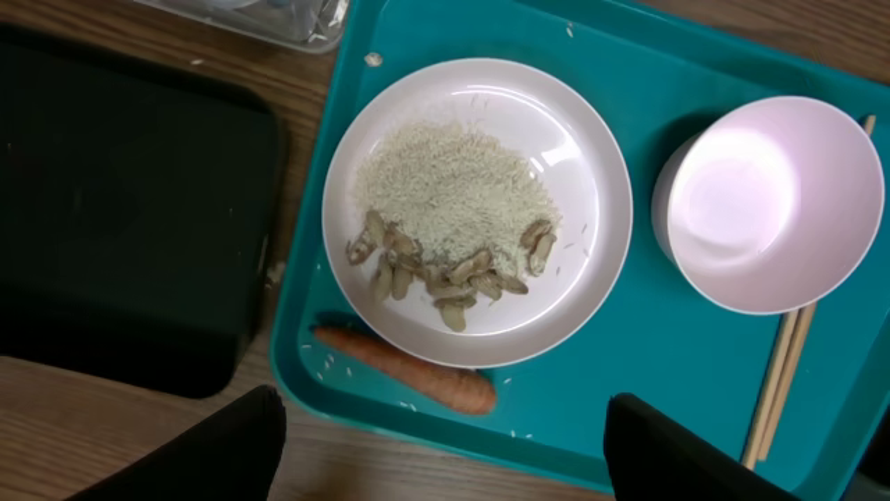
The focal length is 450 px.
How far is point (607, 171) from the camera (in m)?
0.27
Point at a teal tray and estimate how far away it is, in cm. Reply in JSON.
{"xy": [662, 71], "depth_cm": 27.6}
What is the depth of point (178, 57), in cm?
27.2
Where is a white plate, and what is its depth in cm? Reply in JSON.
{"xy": [492, 95], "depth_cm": 27.1}
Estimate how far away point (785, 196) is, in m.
0.28
